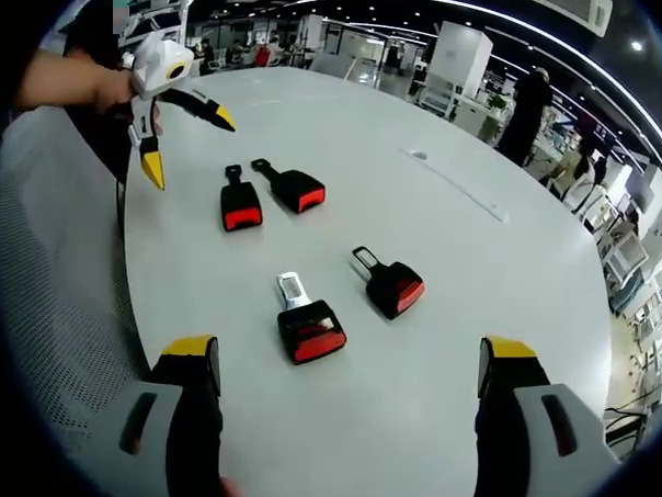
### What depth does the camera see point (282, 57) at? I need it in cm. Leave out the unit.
321.6

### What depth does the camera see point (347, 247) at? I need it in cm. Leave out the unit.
28.0

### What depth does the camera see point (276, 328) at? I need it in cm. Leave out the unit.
19.7

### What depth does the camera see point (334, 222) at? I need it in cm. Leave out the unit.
30.7

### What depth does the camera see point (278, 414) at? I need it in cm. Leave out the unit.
14.6

